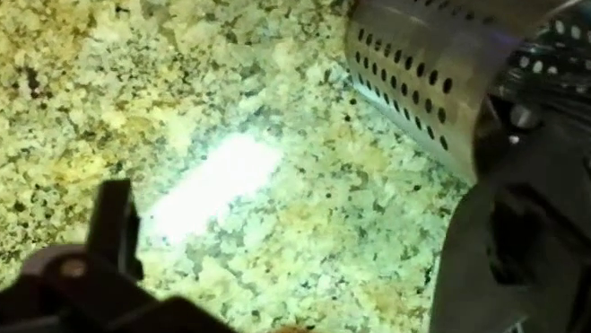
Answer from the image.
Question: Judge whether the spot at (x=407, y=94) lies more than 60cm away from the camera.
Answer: No

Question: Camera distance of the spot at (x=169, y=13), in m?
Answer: 0.432m

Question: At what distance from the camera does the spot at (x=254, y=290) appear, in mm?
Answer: 535mm

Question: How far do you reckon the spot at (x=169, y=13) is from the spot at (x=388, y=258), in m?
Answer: 0.267m

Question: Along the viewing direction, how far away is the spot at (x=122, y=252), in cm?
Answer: 12.6cm

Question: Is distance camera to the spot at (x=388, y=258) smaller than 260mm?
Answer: No

